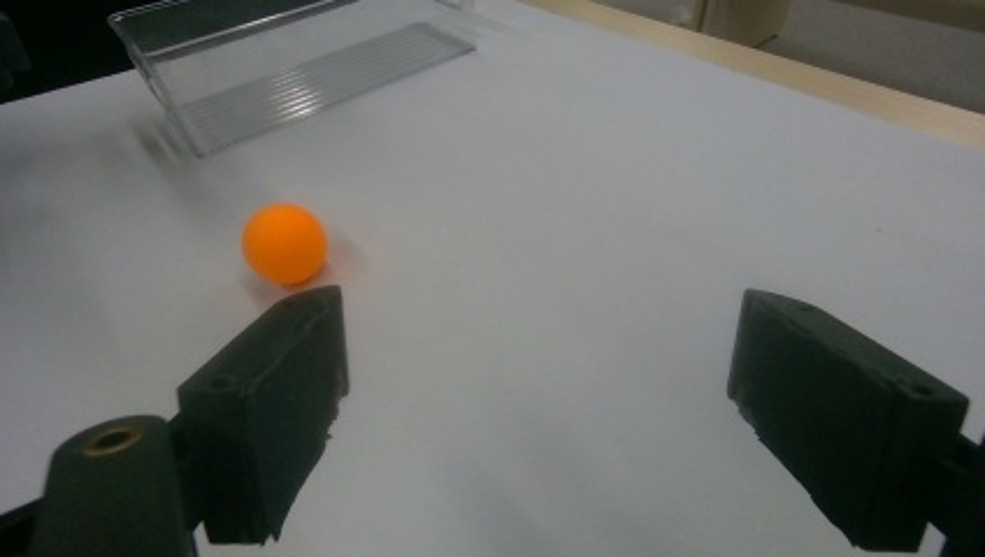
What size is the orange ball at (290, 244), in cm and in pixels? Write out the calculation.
True size ≈ 3.9 cm
Endpoints: (242, 244), (328, 244)
Apparent size = 328 − 242 = 86 px
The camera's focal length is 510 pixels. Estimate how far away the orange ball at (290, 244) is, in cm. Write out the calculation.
Depth = focal length × true size / apparent size = 510 × 3.9 / 86 = 23.1 cm
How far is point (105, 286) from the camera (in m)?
0.269
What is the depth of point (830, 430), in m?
0.075
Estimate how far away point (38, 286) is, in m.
0.273
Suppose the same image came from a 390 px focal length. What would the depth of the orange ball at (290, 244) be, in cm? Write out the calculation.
Depth = focal length × true size / apparent size = 390 × 3.9 / 86 = 17.7 cm
